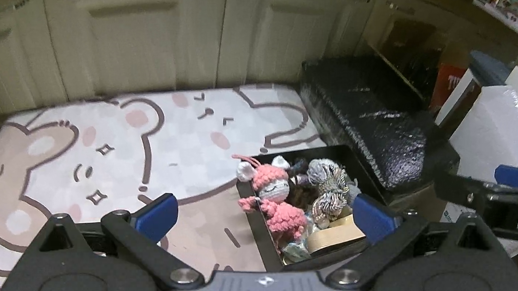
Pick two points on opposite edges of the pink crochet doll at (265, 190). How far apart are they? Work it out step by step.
Actual size ≈ 12.5 cm
Endpoints: (255, 159), (282, 242)
Size in the image = √((282 - 255)² + (242 - 159)²) = 87 px
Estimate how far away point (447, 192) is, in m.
0.151
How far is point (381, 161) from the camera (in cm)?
44.5
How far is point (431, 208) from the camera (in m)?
0.558
